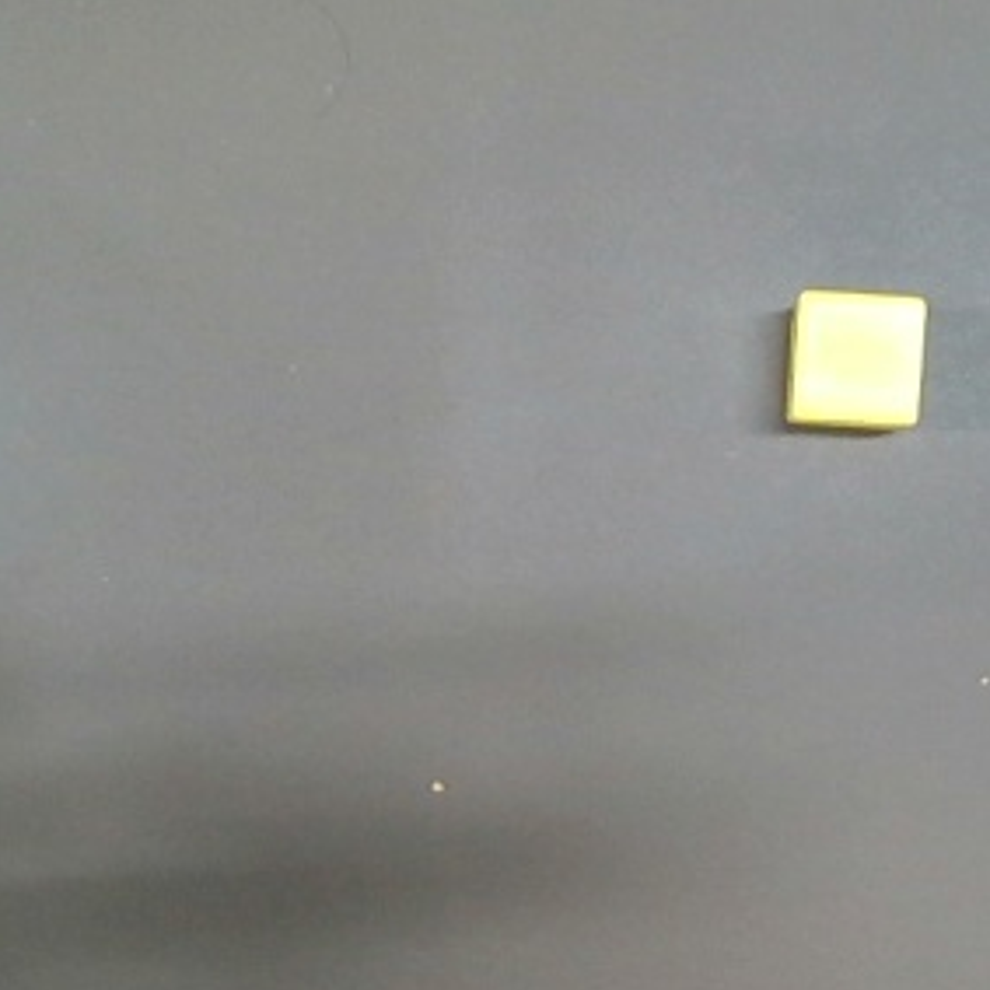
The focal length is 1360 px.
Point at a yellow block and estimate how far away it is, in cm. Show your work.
Location: (855, 362)
Edges: (785, 357), (924, 366)
Span in pixels = √((924 - 785)² + (366 - 357)²) = 139 px
True span ≈ 5.5 cm
Depth = focal length · true span / span in pixels = 1360 · 5.5 / 139 = 53.8 cm
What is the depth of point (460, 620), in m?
0.60
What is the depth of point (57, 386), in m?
0.59
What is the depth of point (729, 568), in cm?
58.9
